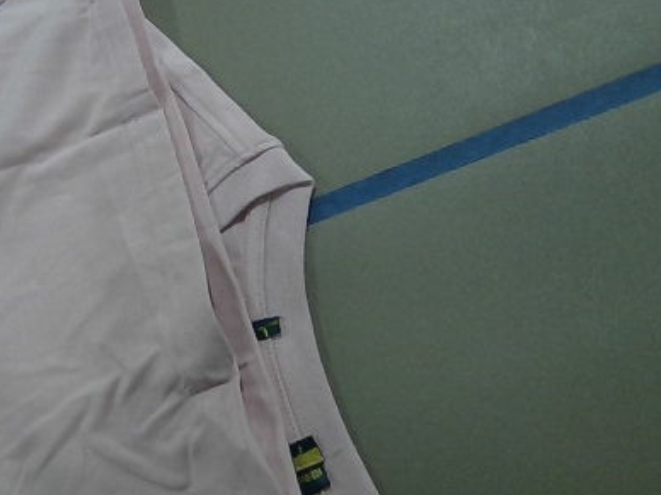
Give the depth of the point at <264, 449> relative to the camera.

27.3 cm

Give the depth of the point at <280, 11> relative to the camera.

33.6 cm

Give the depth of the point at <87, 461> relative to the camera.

28.8 cm

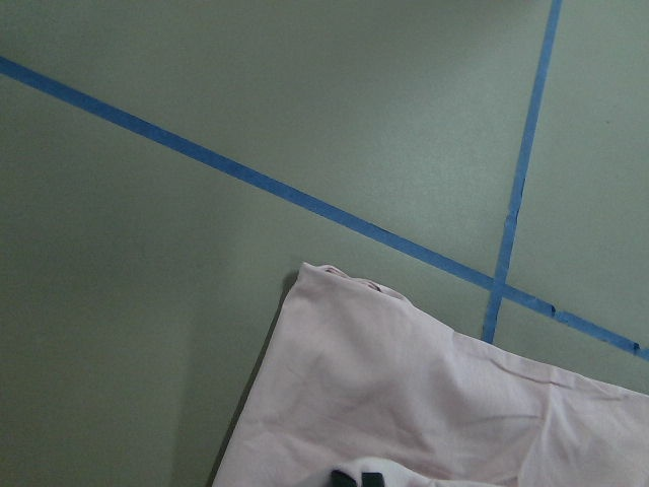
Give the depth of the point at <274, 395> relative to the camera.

28.0 cm

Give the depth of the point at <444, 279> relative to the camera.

33.1 cm

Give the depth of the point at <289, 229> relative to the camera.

30.8 cm

